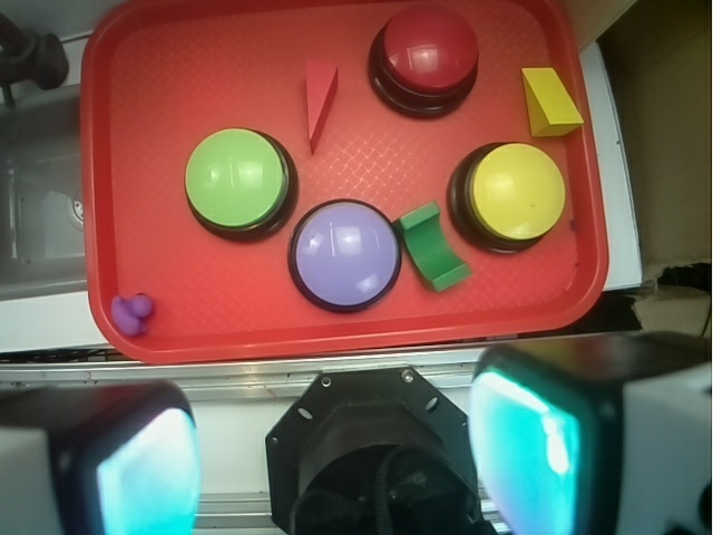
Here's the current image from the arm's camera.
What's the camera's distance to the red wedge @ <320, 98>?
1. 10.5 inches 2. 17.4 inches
1
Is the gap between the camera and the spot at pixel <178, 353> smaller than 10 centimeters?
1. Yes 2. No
2
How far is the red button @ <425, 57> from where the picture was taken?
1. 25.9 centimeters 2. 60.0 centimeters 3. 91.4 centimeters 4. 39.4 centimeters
1
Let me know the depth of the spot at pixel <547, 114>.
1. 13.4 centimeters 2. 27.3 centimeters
2
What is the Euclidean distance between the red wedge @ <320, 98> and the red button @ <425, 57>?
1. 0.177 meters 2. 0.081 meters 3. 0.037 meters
2
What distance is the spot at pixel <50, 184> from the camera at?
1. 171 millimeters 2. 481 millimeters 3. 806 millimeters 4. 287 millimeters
4
